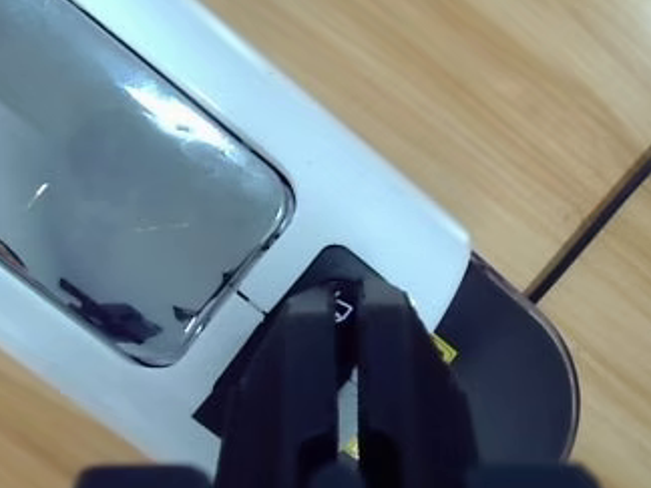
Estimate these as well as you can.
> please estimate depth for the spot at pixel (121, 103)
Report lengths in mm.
125mm.
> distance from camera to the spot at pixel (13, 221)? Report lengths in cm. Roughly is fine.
13cm.
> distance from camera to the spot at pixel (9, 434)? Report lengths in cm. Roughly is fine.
32cm.
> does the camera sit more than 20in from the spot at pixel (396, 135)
No.
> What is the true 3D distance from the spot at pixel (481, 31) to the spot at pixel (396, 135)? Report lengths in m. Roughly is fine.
0.08m.
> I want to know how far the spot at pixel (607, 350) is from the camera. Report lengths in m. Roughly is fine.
0.35m.
